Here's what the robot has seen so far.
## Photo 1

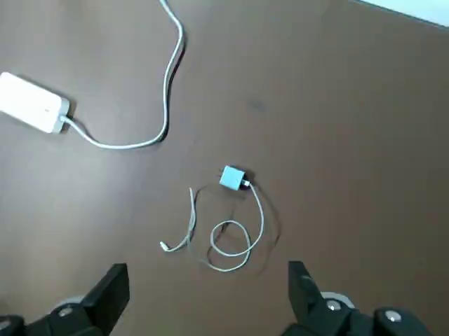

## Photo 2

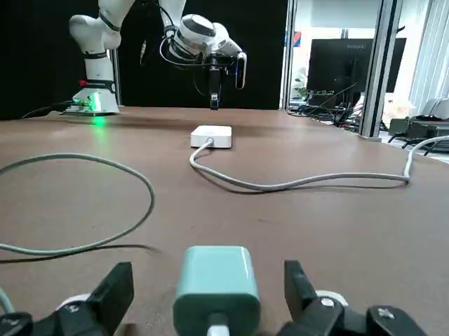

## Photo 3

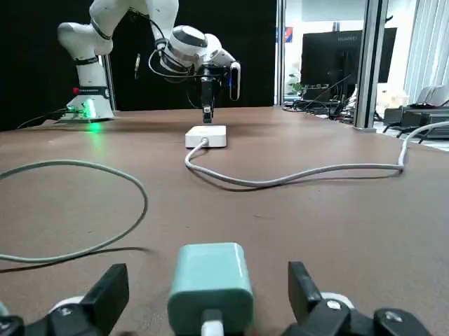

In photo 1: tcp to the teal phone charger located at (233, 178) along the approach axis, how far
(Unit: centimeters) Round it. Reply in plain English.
About 41 cm along the axis.
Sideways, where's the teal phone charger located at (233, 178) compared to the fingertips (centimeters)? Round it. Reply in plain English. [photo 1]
Around 2 cm to the right.
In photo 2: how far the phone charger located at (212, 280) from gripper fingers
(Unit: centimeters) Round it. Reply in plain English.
Approximately 2 cm.
